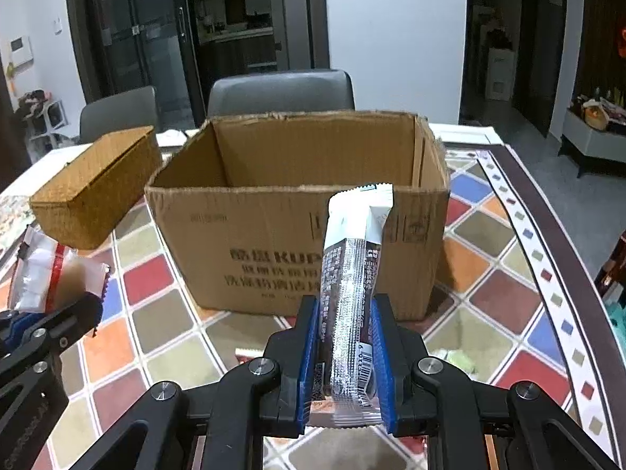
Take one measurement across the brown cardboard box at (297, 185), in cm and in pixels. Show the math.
True size ≈ 19.9 cm
Opposite edges: (292, 314), (300, 113)
Size in pixels = sqrt((300 - 292)^2 + (314 - 113)^2) = 201 px
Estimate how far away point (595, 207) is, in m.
1.582
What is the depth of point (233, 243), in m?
0.240
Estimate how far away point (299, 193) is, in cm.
20.7
